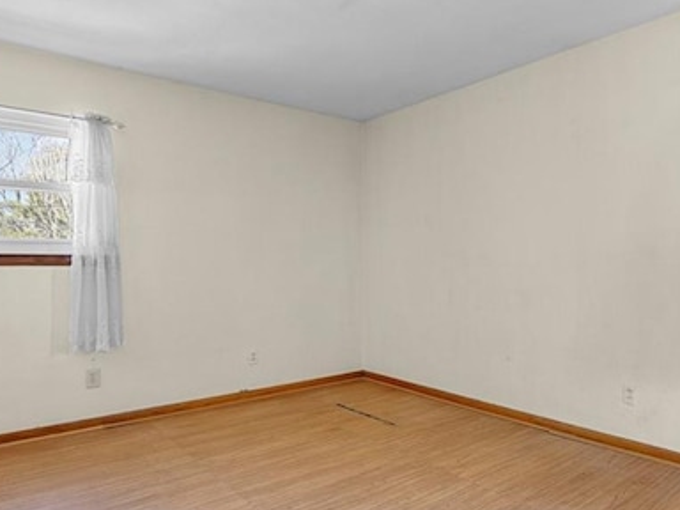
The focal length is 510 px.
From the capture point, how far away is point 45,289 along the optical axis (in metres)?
3.75

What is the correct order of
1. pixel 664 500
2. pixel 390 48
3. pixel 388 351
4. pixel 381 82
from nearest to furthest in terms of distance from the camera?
1. pixel 664 500
2. pixel 390 48
3. pixel 381 82
4. pixel 388 351

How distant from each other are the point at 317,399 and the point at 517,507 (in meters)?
2.32

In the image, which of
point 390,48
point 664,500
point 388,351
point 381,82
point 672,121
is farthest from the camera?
point 388,351

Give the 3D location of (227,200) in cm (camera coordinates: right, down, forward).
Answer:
(-89, -45, 445)

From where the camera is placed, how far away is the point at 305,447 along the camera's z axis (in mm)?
3243

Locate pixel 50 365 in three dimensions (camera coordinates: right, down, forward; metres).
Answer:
(-1.87, 0.73, 3.75)

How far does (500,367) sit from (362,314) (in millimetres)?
1767

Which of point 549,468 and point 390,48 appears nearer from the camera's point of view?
point 549,468

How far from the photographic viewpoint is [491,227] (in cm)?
377

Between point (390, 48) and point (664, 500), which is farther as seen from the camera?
point (390, 48)

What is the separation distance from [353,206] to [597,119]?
2.62 metres

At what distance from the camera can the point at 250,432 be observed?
3.58 meters

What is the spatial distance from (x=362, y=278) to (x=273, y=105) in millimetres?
1825

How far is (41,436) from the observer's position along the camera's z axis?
3.69 meters

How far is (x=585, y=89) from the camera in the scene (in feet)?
10.2

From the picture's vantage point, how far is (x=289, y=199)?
15.6 feet

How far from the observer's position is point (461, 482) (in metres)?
2.58

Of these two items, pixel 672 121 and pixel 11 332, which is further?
pixel 11 332

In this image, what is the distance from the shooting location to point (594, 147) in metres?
3.04

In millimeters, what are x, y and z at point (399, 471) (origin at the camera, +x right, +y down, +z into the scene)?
(338, 1188, 2767)

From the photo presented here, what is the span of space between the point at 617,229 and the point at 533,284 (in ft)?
2.38

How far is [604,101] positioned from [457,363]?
2261 millimetres
